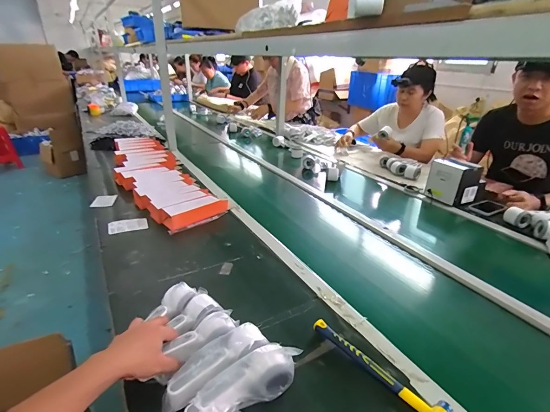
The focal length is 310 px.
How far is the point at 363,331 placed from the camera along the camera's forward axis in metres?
0.61

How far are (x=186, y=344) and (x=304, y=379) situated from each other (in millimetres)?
204

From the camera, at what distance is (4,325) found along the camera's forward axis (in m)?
1.69

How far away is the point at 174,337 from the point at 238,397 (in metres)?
0.15

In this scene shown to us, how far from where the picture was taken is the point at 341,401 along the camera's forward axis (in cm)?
48.6

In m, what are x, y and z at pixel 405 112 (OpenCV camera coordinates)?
(0.717, -0.513, 1.721)

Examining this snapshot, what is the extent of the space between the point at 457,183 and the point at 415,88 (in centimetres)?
73.1

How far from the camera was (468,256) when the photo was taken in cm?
145.0

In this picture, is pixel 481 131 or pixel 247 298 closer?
pixel 247 298

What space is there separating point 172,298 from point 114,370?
0.18 meters

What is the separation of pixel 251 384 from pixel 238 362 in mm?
35

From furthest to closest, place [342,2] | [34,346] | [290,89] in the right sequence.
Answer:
[290,89]
[34,346]
[342,2]

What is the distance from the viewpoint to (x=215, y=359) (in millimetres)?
490

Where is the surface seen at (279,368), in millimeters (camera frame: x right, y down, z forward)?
(7, 244, 468)

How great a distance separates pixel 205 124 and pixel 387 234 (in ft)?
7.33

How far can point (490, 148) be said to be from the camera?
1.43 metres

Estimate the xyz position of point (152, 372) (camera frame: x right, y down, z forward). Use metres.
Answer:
(-0.183, 0.249, 0.467)

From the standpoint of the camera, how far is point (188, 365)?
18.89 inches

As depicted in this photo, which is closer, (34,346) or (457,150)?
(34,346)

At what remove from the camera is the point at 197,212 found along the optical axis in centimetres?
98.0

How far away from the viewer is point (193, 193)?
1.08 m

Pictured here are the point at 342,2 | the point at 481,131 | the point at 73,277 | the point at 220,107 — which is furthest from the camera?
the point at 220,107
